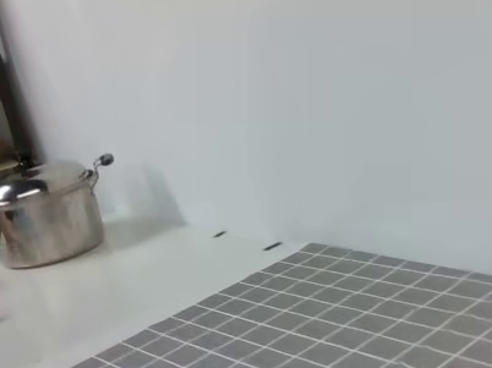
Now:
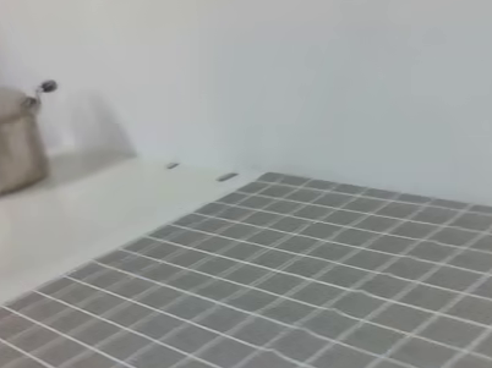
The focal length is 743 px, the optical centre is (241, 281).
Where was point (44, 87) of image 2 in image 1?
[102, 160]
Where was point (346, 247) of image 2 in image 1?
[386, 319]
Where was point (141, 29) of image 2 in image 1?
[193, 110]
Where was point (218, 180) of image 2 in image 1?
[263, 249]
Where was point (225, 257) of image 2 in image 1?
[271, 327]
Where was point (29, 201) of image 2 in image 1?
[87, 268]
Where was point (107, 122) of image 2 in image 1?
[158, 192]
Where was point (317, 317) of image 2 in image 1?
out of view
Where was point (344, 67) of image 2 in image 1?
[384, 149]
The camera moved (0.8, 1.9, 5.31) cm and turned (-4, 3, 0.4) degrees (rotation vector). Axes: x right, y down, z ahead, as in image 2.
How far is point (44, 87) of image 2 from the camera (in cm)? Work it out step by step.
Same point in image 1: (102, 160)
Lens distortion: small
Without the rotation = (102, 160) rotated by (4, -3, -0.4) degrees = (58, 105)
Parallax in y = 105 - 87 = 18 px
Pixels from centre = 105 - 281 = -176 px
Depth = (focal length · move down - pixels from centre · move ahead) / parallax = (743 · 1.9 - (-176) · 5.31) / 18 = (1411.7 - (-934.56)) / 18 = 2346.26 / 18 = 130.3 cm
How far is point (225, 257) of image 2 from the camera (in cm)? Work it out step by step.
Same point in image 1: (271, 327)
Lens distortion: small
Without the rotation = (271, 327) rotated by (4, -3, -0.4) degrees = (232, 275)
Parallax in y = 275 - 257 = 18 px
Pixels from centre = 275 - 281 = -6 px
Depth = (focal length · move down - pixels from centre · move ahead) / parallax = (743 · 1.9 - (-6) · 5.31) / 18 = (1411.7 - (-31.86)) / 18 = 1443.56 / 18 = 80.2 cm
